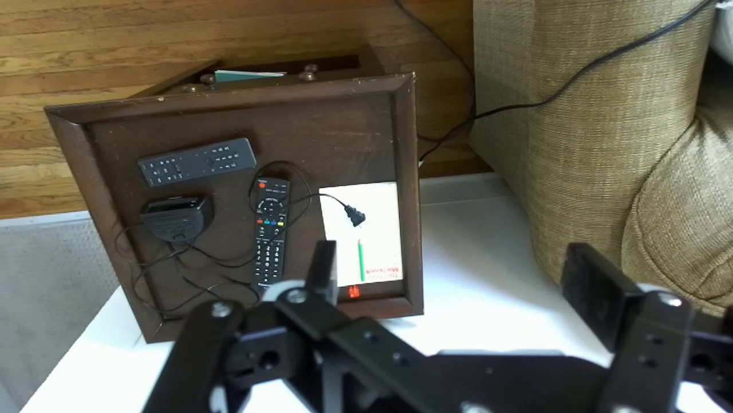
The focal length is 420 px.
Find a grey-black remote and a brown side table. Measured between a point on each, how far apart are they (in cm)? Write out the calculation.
Grey-black remote: at (197, 162), depth ≈ 62.0 cm
Brown side table: at (343, 137), depth ≈ 63.5 cm
Difference across the image ≈ 21.8 cm
Depth difference = 63.5 - 62.0 = 1.5 cm
Straight-line distance = sqrt(difference across the image^2 + depth difference^2) = sqrt(21.8^2 + 1.5^2) = 21.9 cm
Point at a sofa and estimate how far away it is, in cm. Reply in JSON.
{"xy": [572, 144], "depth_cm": 64.4}
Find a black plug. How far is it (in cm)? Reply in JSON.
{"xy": [354, 216], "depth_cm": 68.1}
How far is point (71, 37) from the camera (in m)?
1.178
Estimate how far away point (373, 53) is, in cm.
106.6
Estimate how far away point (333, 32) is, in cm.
119.0
